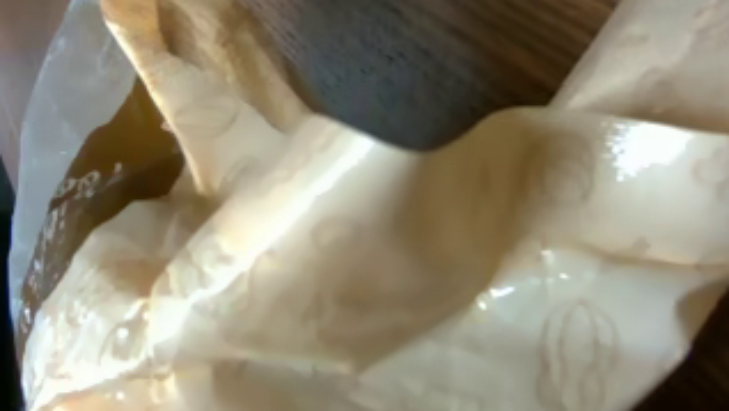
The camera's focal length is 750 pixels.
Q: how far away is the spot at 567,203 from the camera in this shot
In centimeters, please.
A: 7.1cm
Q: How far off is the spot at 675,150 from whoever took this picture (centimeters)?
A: 6.7cm
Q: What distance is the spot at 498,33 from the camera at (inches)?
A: 5.4in
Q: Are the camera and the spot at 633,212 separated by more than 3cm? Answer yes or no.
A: yes
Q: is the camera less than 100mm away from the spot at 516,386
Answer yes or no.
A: yes
